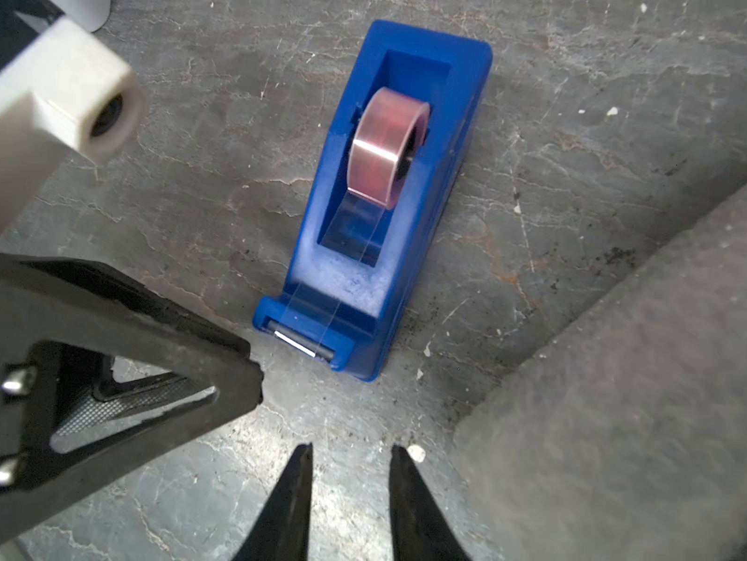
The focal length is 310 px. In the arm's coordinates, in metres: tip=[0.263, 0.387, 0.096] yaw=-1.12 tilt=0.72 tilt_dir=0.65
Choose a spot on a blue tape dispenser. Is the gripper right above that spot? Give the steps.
Blue tape dispenser: pixel (400, 133)
Where the gripper would land: (382, 416)
Offset right in the picture ≈ 0.016 m
Offset up in the picture ≈ 0.106 m
Picture right, in the arm's axes = (cos(yaw), sin(yaw)) = (cos(-1.12), sin(-1.12)) = (0.436, -0.900)
Picture up, in the arm's axes = (-sin(yaw), cos(yaw)) = (0.900, 0.436)
Move = offset right × picture right + offset up × picture up = 0.016 × (0.436, -0.900) + 0.106 × (0.900, 0.436) = (0.102, 0.032) m
New position = tip + move = (0.263, 0.387) + (0.102, 0.032) = (0.365, 0.419) m
Length of the move = √(0.102² + 0.032²) = 0.107 m
Lined up (within 0.02 m)? 0.107 ≥ 0.02, so no
